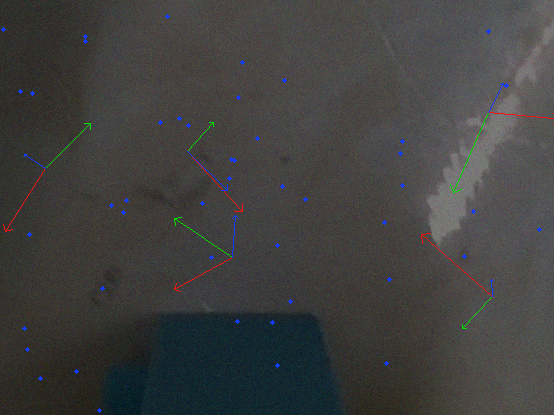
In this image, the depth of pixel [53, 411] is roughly 9.0 cm.
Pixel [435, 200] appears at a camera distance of 8.5 cm.
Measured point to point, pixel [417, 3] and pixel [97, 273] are 4.6 cm apart.
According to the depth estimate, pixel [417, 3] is 7.8 cm from the camera.
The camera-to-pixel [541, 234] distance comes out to 8.7 cm.
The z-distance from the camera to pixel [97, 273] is 8.5 cm.
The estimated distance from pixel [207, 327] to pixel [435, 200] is 2.9 cm.
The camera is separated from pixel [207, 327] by 8.4 cm.
